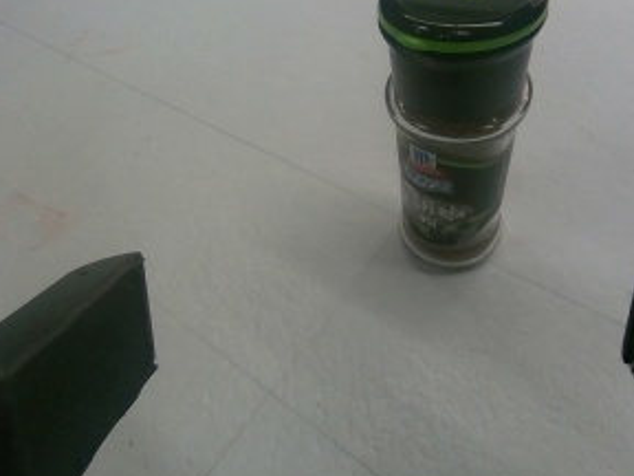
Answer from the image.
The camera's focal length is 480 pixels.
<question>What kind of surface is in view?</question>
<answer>A white, lightly textured surface</answer>
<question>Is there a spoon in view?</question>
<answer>No, there is no spoon in view.</answer>
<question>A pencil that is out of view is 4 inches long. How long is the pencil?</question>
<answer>4 inches</answer>
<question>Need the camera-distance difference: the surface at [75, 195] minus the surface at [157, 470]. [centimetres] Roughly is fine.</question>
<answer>Relative to the camera, the surface at [75, 195] is deeper than the surface at [157, 470] by 9 cm.</answer>
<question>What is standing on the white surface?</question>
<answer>A glass spice jar is standing on the white surface.</answer>
